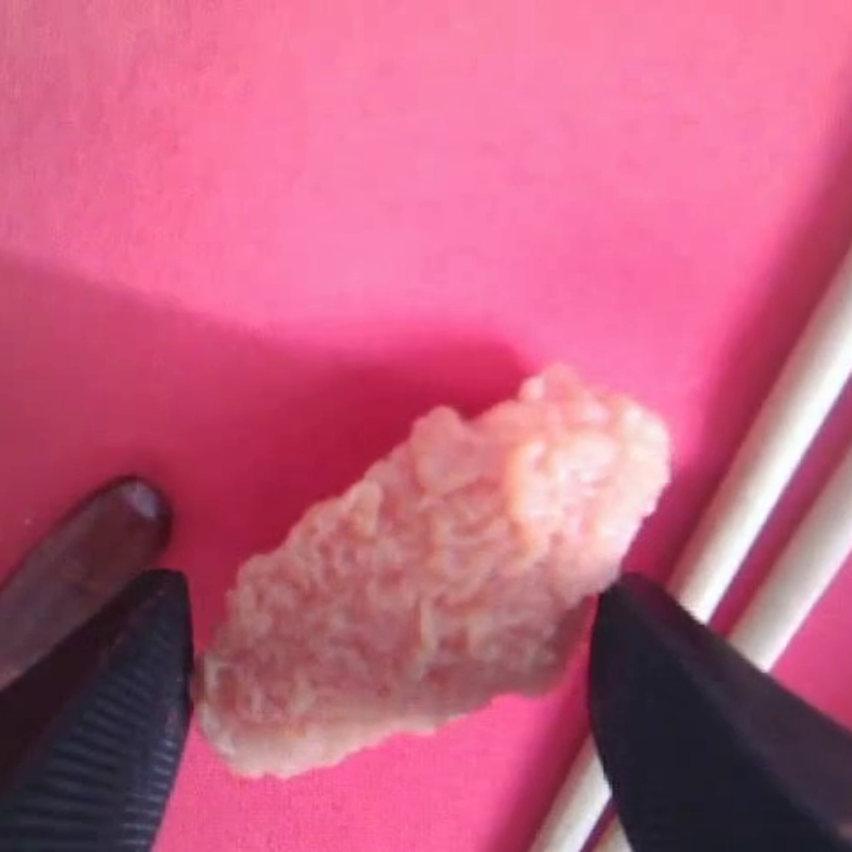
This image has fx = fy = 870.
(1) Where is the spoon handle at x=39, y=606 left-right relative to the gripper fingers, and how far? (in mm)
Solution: Left 52 millimeters
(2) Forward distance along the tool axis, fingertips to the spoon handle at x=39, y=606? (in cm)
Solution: 0.9 centimeters
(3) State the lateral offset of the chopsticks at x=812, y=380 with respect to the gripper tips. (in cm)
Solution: Right 5.2 centimeters
